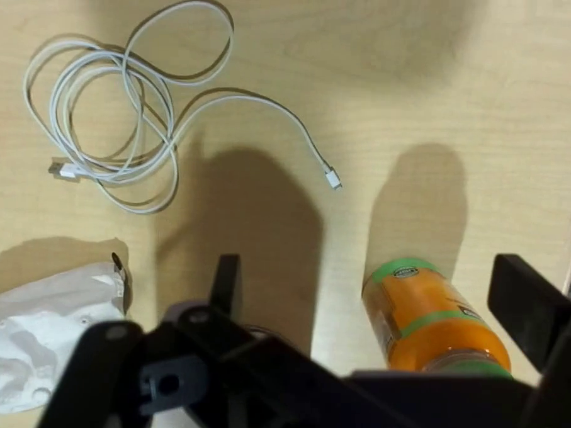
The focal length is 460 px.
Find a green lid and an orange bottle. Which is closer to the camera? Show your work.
Green lid: at (396, 265), depth ~ 46.2 cm
Orange bottle: at (435, 335), depth ~ 33.9 cm
Depths: 33.9 < 46.2
Answer: orange bottle
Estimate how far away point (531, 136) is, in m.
0.441
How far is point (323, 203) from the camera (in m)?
0.458
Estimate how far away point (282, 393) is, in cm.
8.3
